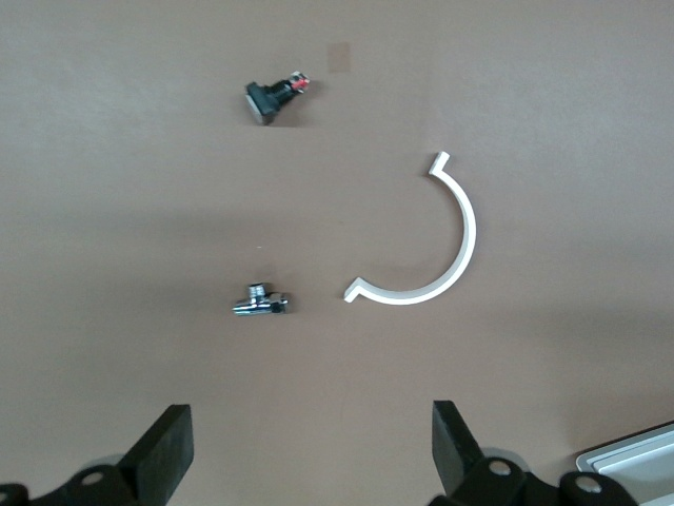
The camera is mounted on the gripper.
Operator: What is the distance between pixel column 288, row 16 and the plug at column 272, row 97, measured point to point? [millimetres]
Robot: 93 mm.
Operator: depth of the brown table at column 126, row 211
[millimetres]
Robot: 475 mm.
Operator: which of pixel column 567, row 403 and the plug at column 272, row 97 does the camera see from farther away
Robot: Pixel column 567, row 403.
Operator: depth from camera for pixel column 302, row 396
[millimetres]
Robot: 518 mm.
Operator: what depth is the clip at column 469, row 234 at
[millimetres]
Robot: 445 mm.
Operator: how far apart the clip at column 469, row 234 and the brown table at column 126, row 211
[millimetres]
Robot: 393 mm.
